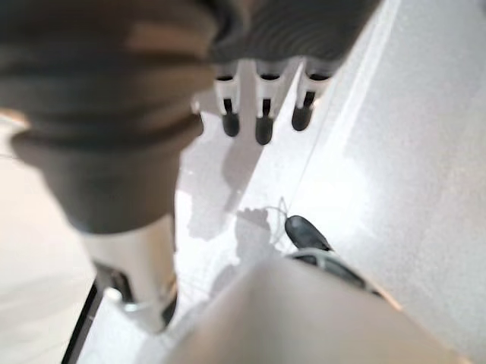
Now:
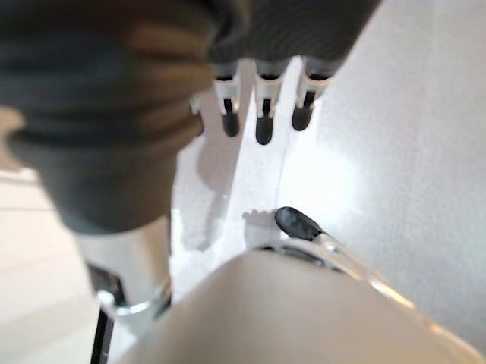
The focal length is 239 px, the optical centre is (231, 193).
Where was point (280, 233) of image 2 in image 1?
[287, 240]
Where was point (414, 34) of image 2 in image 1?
[466, 69]
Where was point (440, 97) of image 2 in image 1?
[478, 138]
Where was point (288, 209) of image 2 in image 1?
[300, 219]
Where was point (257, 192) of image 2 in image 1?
[271, 195]
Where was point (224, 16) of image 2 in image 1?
on the gripper
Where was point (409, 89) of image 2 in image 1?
[450, 123]
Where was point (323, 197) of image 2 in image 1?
[338, 214]
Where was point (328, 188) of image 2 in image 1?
[344, 206]
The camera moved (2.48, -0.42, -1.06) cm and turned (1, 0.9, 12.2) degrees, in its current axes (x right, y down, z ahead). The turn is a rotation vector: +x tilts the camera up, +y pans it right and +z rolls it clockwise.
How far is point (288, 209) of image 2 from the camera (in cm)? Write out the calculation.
In image 1: (300, 219)
Lens distortion: small
Without the rotation = (300, 219) rotated by (-1, -0.9, -12.2) degrees = (300, 208)
Parallax in x = 300 - 288 = 12 px
Pixels from centre = 300 - 231 = 69 px
Depth = (focal length * move right - pixels from centre * move ahead) / parallax = (239 * 2.48 - 69 * (-1.06)) / 12 = (592.72 - (-73.14)) / 12 = 665.86 / 12 = 55.5 cm
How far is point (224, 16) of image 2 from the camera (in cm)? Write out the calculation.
In image 1: it moves with the camera, so can't triangulate
Depth ≈ 5.7 cm
